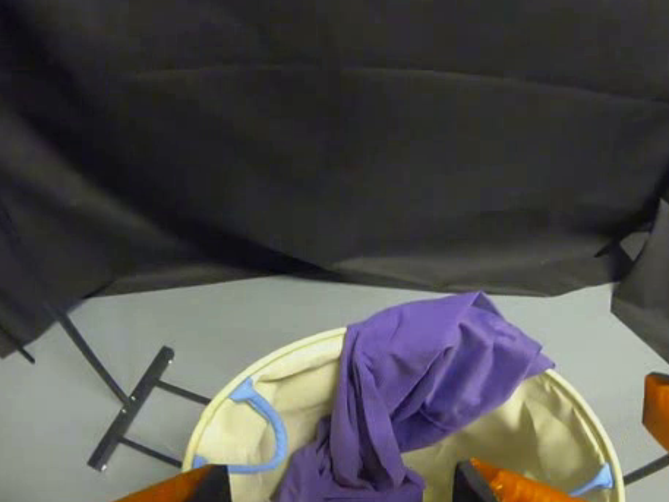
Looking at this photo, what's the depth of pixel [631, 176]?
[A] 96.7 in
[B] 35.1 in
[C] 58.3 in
[B] 35.1 in
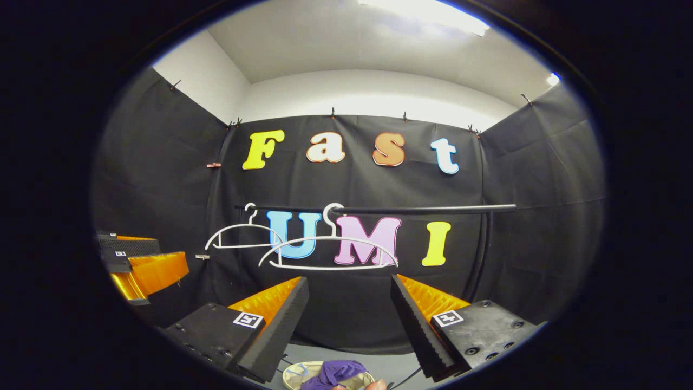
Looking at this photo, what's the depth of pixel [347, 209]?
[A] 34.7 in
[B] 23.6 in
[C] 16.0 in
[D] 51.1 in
[C] 16.0 in
